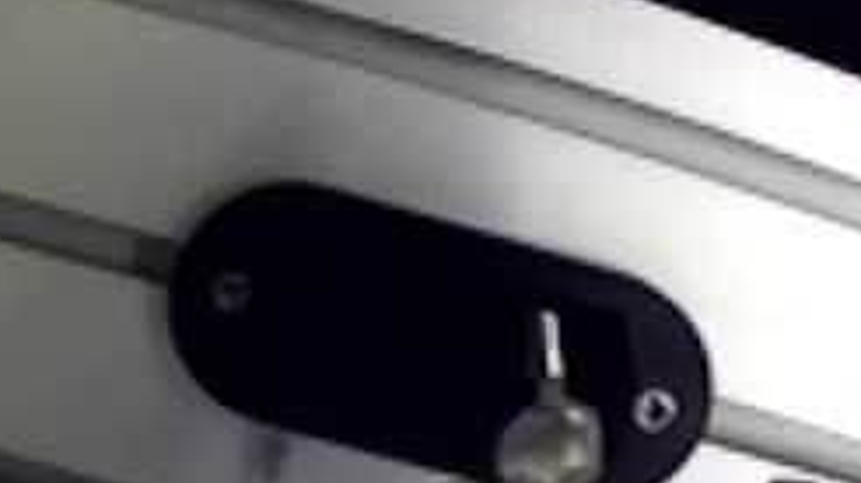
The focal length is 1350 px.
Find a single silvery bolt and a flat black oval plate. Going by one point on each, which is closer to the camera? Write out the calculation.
Single silvery bolt: pixel (544, 418), depth: about 20.9 cm
Flat black oval plate: pixel (355, 330), depth: about 24.7 cm
Compare the depths: 20.9 < 24.7
Closer to the camera: single silvery bolt
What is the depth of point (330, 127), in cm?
24.9
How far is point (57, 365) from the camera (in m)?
0.257
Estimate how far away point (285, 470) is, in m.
0.263
